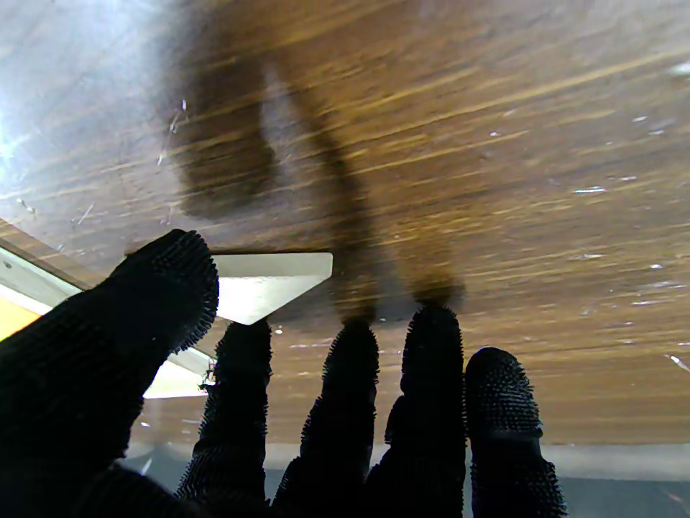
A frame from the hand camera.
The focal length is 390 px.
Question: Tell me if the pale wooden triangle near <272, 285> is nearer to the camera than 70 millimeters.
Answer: no

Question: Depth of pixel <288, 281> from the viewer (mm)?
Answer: 118 millimeters

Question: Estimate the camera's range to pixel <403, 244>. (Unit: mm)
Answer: 116 millimeters

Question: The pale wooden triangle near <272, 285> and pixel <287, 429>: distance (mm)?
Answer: 322 millimeters

